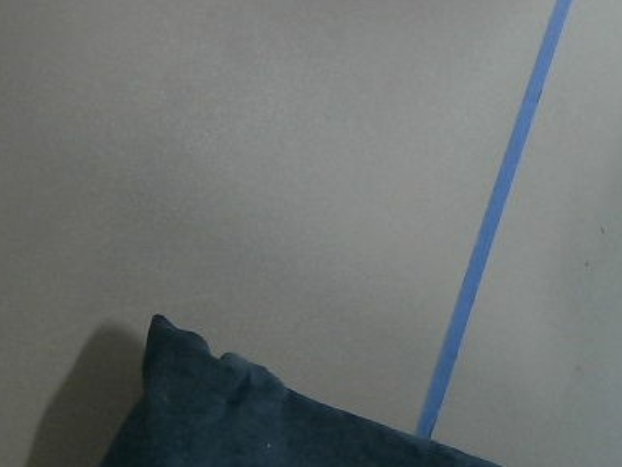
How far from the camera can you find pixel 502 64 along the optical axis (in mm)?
333

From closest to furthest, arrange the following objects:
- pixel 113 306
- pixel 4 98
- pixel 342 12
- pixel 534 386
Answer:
pixel 4 98 < pixel 113 306 < pixel 342 12 < pixel 534 386

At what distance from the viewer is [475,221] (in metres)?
0.326

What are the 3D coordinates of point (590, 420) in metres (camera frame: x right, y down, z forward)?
(0.136, 0.091, 0.379)

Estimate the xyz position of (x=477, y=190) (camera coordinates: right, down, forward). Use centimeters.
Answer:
(7.1, -1.9, 32.6)

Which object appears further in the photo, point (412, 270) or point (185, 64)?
point (412, 270)

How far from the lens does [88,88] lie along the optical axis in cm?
22.4

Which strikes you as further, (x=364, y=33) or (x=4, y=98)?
(x=364, y=33)

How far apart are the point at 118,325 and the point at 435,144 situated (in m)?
0.149

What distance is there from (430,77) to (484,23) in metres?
0.042

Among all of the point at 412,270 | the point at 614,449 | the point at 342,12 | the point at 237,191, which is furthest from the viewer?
the point at 614,449

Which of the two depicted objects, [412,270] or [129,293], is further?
[412,270]

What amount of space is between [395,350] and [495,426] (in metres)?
0.070

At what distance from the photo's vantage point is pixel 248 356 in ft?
0.850

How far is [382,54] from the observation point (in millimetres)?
292

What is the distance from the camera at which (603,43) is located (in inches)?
14.88

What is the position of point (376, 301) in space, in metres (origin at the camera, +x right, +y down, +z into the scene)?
(0.025, 0.026, 0.293)

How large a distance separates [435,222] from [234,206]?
0.096 metres

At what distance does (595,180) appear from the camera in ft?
1.239

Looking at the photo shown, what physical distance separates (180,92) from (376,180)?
0.286 ft

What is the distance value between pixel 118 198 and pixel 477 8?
0.595 ft

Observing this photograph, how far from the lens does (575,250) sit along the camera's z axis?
369 mm

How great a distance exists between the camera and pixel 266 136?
0.261 meters
